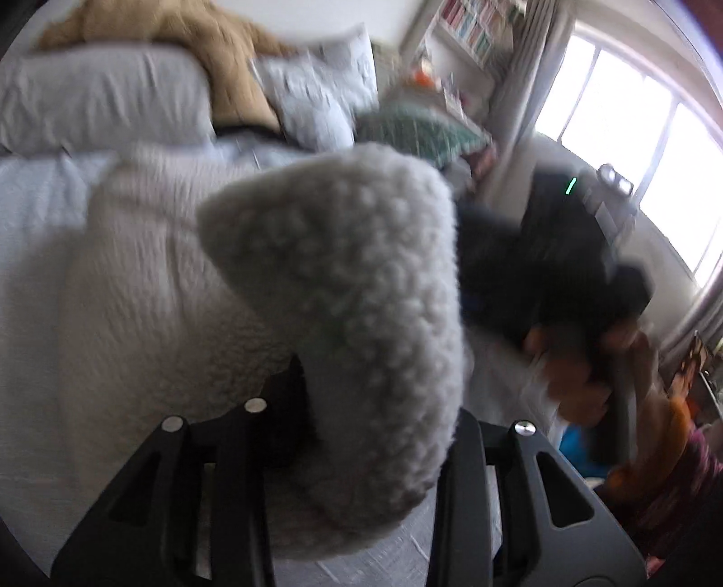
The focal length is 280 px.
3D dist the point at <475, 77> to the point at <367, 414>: 201.0 centimeters.
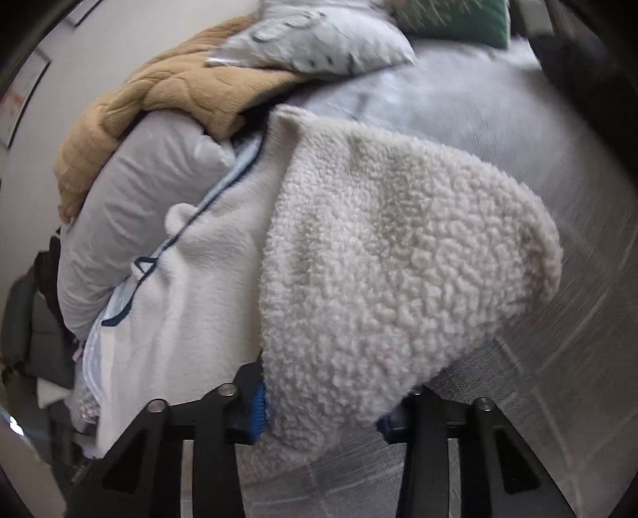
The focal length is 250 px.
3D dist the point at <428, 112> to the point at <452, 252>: 19.6 centimeters.
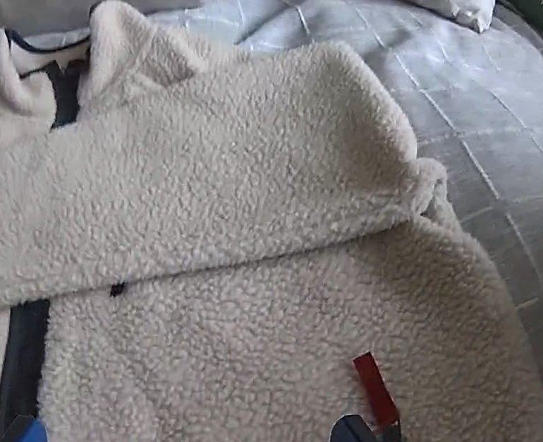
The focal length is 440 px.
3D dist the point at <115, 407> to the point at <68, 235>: 11.8 centimeters.
